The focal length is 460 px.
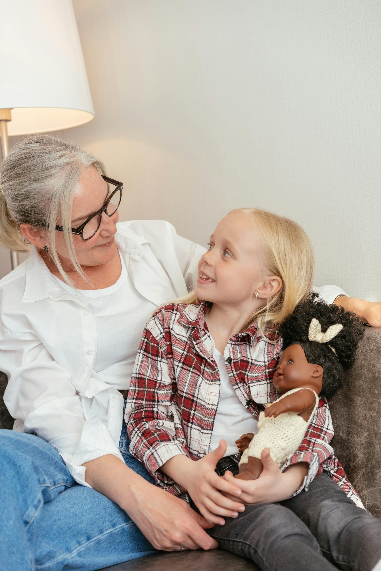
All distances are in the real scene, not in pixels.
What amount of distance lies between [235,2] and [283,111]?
1.24ft

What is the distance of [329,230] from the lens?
1.31 metres

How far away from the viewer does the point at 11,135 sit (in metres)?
1.79

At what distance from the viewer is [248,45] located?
140 centimetres

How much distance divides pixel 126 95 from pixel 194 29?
38cm

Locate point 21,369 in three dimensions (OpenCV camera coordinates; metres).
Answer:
(-0.39, 0.20, 1.07)

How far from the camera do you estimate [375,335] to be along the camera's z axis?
983 mm

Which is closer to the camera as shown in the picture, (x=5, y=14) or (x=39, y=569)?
(x=39, y=569)

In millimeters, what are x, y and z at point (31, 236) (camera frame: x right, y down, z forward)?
(-392, -120, 1131)

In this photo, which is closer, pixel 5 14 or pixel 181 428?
pixel 181 428

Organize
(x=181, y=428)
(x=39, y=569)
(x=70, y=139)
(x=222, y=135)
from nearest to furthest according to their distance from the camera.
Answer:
1. (x=39, y=569)
2. (x=181, y=428)
3. (x=70, y=139)
4. (x=222, y=135)

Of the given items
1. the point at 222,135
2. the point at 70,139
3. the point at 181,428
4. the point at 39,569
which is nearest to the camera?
the point at 39,569

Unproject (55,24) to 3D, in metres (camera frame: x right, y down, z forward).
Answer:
(-0.42, -0.82, 1.44)

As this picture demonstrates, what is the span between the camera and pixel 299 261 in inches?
42.3

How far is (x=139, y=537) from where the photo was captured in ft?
2.97

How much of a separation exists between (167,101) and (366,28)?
70cm

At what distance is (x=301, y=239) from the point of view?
3.59 feet

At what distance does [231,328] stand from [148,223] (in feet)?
1.44

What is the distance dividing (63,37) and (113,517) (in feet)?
4.56

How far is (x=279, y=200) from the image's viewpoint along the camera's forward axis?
139 centimetres

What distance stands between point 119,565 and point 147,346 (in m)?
0.43

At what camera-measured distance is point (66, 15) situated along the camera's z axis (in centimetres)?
149

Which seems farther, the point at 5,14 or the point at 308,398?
the point at 5,14
